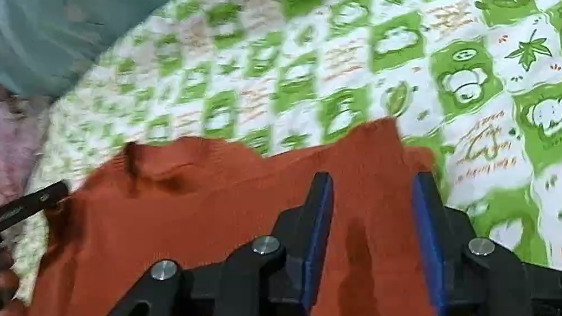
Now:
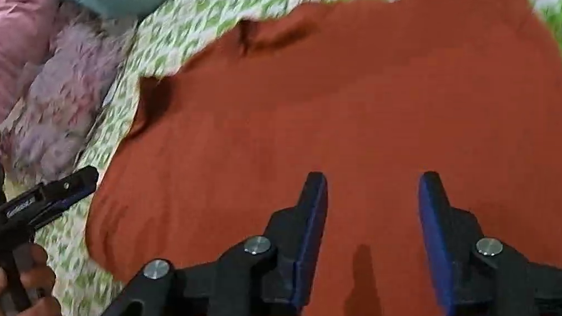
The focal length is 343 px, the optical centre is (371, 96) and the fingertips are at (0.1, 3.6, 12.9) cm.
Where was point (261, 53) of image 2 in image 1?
[151, 189]
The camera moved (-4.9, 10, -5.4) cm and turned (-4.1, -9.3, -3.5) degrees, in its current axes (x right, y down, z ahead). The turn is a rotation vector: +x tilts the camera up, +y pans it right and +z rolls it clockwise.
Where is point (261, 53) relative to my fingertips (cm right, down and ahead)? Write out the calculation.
Match in image 1: (151, 189)
Lens distortion: too large to triangulate
Depth by eye ≈ 33.5 cm
Right of the camera ≈ -11.2 cm
Down from the camera ≈ -4.3 cm
From the fingertips = (right, down, depth) - fingertips = (-11.2, -4.3, 33.5) - (0.1, 3.6, 12.9) = (-11.3, -7.9, 20.6) cm
Between the fingers? no
